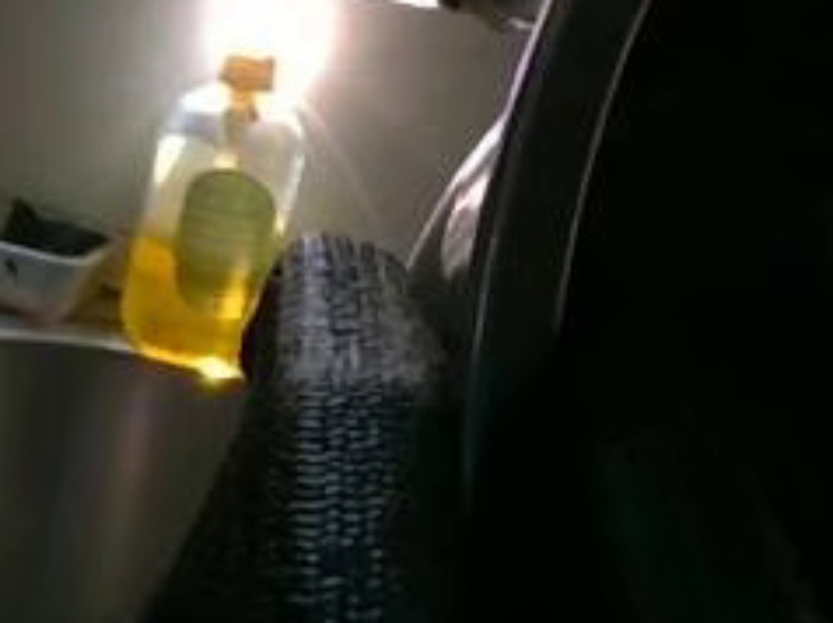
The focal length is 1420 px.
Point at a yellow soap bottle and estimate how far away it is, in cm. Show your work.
Location: (229, 155)
Edges: (176, 361), (256, 56)
Apparent size = sqrt((256 - 176)^2 + (361 - 56)^2) = 315 px
Actual size ≈ 14.8 cm
Depth = focal length * actual size / apparent size = 1420 * 14.8 / 315 = 66.7 cm
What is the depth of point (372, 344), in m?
0.081
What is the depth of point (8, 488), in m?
0.641
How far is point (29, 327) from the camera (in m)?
0.659
